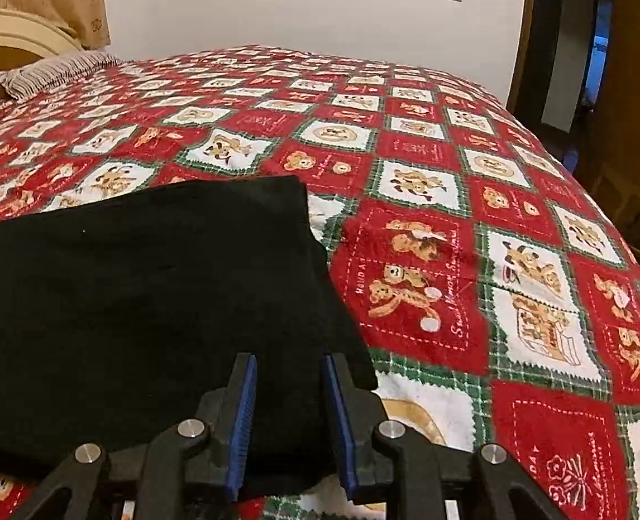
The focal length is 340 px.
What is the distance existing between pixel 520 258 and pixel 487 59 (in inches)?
82.42

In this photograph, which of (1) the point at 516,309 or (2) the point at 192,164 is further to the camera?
(2) the point at 192,164

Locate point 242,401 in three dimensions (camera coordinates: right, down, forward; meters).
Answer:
(-0.020, 0.037, 0.082)

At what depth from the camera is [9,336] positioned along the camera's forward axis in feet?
0.343

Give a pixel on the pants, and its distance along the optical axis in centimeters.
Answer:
[127,298], 12.8 centimeters

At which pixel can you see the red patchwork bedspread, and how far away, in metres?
[507, 248], 0.241 metres

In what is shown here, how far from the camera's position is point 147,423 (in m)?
0.096

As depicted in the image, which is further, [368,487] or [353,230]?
[353,230]

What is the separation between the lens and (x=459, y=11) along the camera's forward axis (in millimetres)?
1517

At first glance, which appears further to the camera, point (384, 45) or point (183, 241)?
point (384, 45)

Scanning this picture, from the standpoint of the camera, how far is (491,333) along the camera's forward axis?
0.570 ft

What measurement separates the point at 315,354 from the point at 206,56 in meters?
1.285

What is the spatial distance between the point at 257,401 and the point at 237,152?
28.5cm

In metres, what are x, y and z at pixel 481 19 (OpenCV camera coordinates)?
(1.007, -1.440, 1.513)

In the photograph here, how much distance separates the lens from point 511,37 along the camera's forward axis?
5.036ft

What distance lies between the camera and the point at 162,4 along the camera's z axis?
5.065ft

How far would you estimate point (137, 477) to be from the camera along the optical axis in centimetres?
5.6

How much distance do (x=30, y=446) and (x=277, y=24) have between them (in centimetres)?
216.7

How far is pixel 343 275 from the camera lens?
204 millimetres
